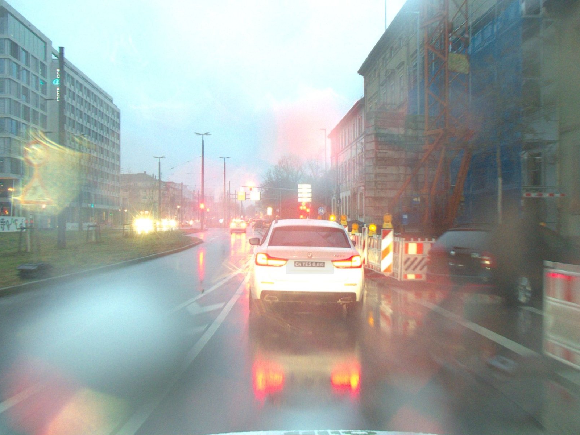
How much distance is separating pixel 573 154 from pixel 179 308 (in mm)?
15437

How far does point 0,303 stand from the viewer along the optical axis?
486 inches

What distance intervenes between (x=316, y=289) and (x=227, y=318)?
1292mm

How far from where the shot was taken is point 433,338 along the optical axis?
13955 mm

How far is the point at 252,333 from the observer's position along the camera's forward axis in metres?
8.18

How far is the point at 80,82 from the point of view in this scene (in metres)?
12.8

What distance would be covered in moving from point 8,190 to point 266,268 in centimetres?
727

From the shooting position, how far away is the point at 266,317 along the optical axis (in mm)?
8136

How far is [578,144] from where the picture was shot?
19325 millimetres

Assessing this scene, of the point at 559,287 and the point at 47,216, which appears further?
the point at 47,216

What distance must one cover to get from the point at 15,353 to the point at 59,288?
158 cm

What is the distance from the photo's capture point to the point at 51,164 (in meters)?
12.8

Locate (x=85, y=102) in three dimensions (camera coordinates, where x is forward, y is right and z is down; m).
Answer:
(12.97, -4.50, -2.42)

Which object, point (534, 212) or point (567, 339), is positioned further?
point (534, 212)

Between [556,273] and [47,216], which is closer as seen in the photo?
[556,273]

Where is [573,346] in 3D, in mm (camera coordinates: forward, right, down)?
(5874, 2868, 1239)

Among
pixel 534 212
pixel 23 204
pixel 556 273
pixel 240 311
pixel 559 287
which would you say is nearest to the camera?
pixel 556 273

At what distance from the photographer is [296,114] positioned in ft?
249

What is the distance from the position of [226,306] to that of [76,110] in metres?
6.94

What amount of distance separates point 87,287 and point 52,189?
219cm

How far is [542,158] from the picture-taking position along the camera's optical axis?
1954cm

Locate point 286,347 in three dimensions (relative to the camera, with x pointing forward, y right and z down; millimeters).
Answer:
(8140, -43, 1714)

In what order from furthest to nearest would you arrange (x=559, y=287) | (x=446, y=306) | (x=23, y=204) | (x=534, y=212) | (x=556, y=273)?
(x=534, y=212) > (x=446, y=306) > (x=23, y=204) > (x=559, y=287) > (x=556, y=273)
